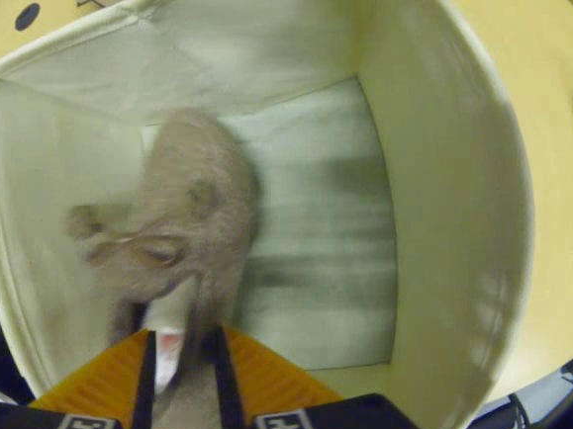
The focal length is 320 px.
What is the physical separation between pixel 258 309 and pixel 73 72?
232 mm

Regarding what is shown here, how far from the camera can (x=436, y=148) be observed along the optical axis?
12.8cm

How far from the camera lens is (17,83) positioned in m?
0.108

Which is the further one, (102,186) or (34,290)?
(102,186)

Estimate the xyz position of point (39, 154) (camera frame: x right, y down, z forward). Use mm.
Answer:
(-127, -38, 132)

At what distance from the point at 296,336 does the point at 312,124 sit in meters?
0.192

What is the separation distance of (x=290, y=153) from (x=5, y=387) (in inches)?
30.99

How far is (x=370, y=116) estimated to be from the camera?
23.7 cm

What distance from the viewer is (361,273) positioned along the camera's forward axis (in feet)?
0.805

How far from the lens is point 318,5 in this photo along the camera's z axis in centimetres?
10.8

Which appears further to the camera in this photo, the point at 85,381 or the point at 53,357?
the point at 53,357

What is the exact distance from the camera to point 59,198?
0.146m

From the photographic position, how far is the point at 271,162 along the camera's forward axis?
249 millimetres

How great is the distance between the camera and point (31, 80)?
4.32 inches

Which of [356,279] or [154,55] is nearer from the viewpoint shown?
[154,55]

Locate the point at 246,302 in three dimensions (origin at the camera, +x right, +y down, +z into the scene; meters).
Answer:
(-0.029, 0.083, 0.256)

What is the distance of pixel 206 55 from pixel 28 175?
115 mm

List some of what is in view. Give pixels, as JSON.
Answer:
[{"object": "table", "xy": [534, 39]}, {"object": "open cream fabric storage box", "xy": [446, 167]}, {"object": "tan fuzzy shoe", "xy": [188, 208]}]
